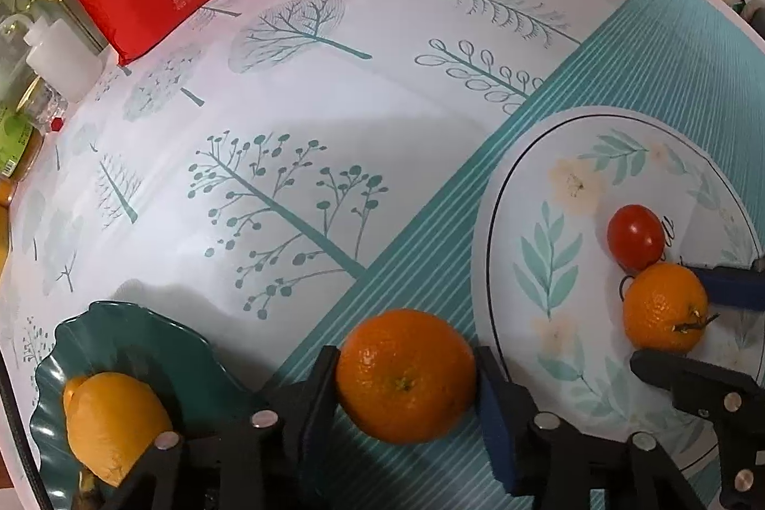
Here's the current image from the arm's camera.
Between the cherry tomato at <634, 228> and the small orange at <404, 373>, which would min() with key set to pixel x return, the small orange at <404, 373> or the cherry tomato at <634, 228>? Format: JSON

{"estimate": "the small orange"}

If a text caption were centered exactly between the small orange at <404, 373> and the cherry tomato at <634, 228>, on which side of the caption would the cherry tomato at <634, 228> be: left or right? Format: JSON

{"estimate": "right"}

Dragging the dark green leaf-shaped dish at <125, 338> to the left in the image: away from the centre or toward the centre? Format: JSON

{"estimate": "away from the centre"}

